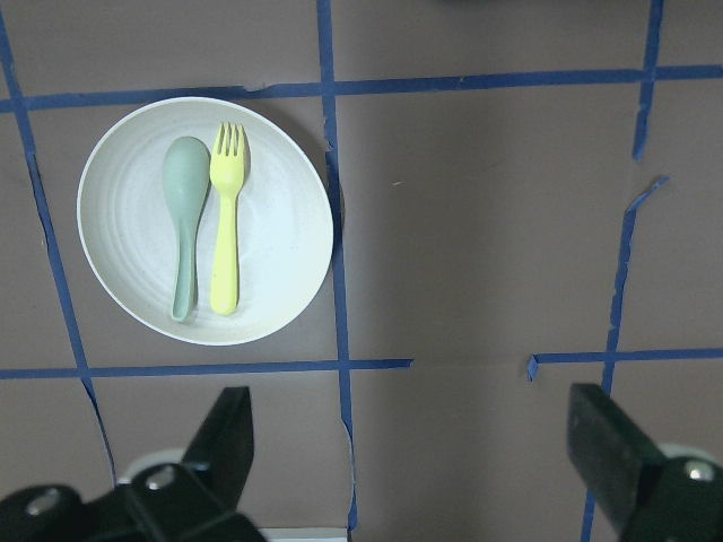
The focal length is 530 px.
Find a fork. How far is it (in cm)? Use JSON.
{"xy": [227, 226], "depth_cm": 42.4}
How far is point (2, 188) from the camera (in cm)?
42.6
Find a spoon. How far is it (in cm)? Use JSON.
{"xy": [183, 216], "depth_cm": 42.0}
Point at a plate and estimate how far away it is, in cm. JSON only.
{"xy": [284, 232], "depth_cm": 43.5}
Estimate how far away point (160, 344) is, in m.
0.474
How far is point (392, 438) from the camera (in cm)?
50.3
